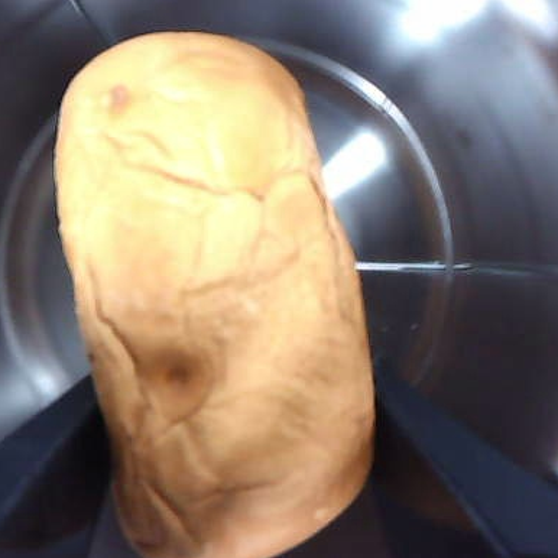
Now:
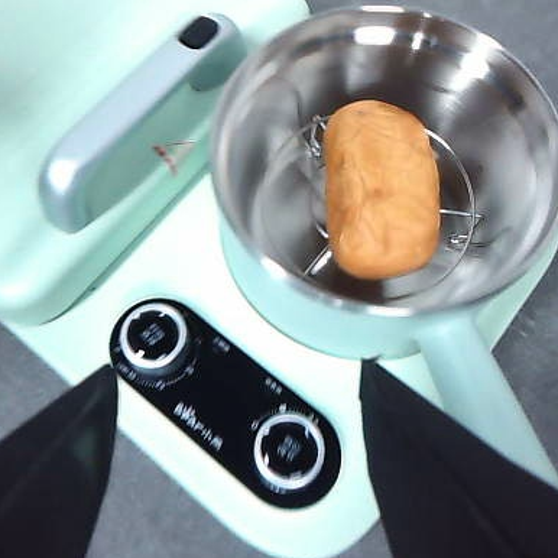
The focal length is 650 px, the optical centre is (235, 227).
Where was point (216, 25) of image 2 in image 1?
out of view
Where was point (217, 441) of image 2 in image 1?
out of view
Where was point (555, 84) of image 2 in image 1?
out of view
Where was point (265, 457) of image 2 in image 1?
out of view
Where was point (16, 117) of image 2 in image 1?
out of view
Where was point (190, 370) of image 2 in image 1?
out of view
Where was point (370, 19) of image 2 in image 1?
out of view
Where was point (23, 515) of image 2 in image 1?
on the gripper
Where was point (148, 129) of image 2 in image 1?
out of view
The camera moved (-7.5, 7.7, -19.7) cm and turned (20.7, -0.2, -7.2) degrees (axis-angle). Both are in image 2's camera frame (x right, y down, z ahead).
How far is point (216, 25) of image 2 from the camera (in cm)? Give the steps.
Match in image 1: out of view, so can't triangulate
Estimated depth ≈ 33.8 cm
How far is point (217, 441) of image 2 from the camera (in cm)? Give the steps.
Match in image 1: out of view, so can't triangulate
Estimated depth ≈ 32.1 cm
